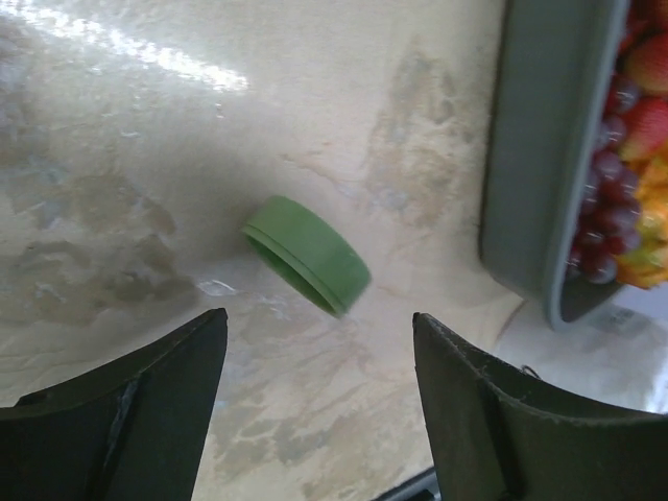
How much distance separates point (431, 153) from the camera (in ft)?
0.704

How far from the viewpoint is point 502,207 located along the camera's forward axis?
0.242m

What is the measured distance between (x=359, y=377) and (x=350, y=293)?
0.392 ft

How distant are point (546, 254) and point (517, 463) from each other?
0.179 metres

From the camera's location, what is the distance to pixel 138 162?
128 millimetres

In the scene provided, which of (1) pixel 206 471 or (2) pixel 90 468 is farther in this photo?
(1) pixel 206 471

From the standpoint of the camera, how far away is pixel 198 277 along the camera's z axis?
154 mm

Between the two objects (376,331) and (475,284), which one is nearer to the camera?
(376,331)

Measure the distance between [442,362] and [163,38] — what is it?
123 millimetres

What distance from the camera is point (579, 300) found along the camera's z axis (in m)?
0.289

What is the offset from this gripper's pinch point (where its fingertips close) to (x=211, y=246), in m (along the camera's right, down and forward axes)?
(-0.041, -0.027, 0.005)

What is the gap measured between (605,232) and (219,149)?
21.9cm

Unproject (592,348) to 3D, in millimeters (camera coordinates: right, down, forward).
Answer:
(193, 72, 309)

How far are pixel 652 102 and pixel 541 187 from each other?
0.339ft

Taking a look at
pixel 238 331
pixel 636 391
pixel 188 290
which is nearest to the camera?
pixel 188 290

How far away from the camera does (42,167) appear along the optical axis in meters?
0.113

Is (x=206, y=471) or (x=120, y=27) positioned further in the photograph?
(x=206, y=471)

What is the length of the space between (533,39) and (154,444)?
228mm

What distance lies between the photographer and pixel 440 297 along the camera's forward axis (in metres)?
0.270

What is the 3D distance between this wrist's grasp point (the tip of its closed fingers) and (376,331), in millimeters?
95

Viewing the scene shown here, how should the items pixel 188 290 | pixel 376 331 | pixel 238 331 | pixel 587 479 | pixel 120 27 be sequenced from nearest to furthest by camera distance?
pixel 587 479
pixel 120 27
pixel 188 290
pixel 238 331
pixel 376 331

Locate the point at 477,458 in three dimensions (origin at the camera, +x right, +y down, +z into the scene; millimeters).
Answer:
(27, 41, 80)

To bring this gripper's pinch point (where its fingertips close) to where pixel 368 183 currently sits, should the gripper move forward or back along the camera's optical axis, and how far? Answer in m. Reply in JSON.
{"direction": "forward", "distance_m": 0.045}

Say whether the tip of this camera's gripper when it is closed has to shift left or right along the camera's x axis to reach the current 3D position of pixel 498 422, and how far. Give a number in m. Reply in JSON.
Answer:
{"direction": "right", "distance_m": 0.035}

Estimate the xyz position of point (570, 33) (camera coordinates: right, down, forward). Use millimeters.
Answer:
(103, -99, 181)

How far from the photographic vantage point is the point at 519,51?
0.678 feet

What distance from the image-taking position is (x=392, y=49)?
17.6 centimetres
